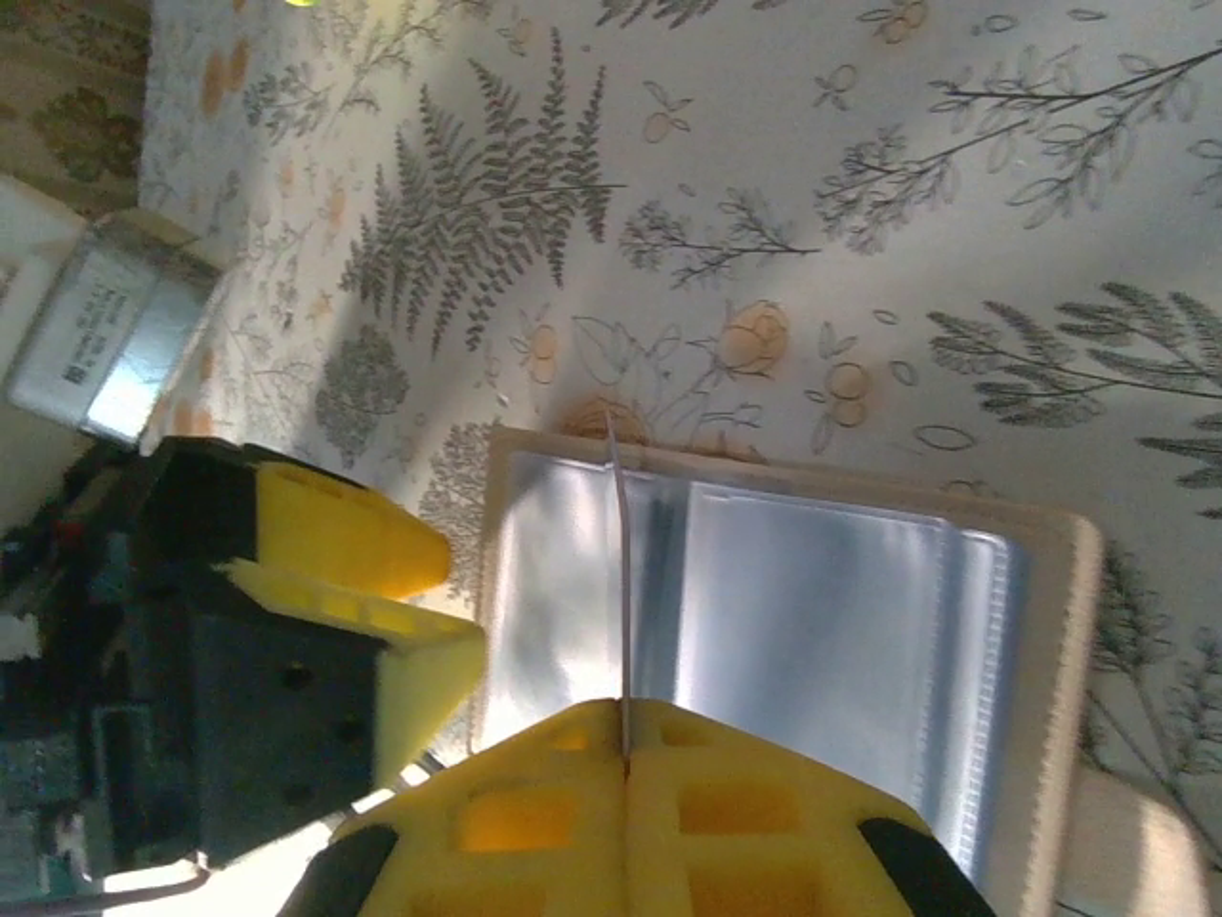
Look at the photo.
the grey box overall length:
4 centimeters
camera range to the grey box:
14 centimeters
